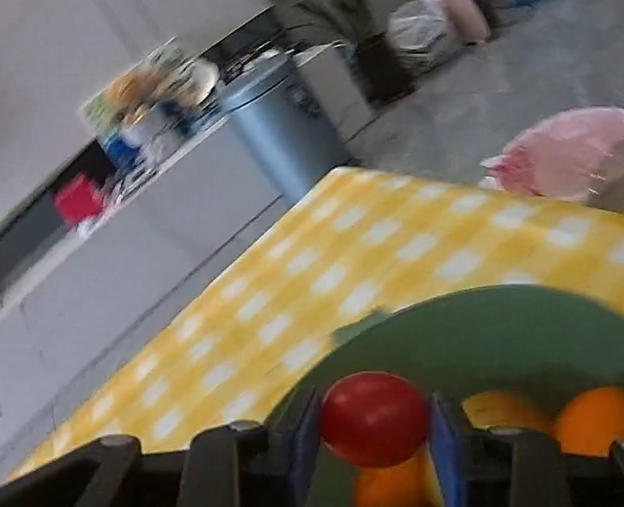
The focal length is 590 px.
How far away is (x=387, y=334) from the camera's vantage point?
0.269 meters

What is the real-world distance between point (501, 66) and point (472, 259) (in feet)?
4.997

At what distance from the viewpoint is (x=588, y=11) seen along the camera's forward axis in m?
1.702

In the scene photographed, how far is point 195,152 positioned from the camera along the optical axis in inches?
64.67

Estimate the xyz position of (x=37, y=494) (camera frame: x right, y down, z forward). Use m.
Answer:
(-0.038, 0.032, 0.069)

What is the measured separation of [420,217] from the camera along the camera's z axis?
1.561ft

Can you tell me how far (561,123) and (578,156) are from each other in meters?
0.055

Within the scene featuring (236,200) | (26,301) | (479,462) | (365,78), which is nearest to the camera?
(479,462)

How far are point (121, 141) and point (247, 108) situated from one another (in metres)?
0.502

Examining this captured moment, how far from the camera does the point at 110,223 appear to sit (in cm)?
159.6

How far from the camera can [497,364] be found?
25.5 centimetres

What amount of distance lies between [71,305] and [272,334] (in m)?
1.304

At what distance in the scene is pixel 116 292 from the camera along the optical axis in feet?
5.380

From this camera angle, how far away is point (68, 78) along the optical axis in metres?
1.681

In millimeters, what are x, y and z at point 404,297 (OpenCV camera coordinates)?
(64, 31, 407)

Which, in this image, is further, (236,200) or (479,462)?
(236,200)

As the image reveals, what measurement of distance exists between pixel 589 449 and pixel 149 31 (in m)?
1.869

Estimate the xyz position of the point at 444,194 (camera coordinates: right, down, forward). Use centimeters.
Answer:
(11.0, -5.0, 48.4)

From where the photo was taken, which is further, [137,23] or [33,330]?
[137,23]

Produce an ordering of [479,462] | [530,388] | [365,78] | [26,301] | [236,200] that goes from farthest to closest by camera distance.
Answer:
[365,78] → [236,200] → [26,301] → [530,388] → [479,462]

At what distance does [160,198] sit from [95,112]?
0.389 meters

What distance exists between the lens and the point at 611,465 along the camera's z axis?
8.1cm

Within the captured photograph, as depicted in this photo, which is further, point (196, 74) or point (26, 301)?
point (196, 74)
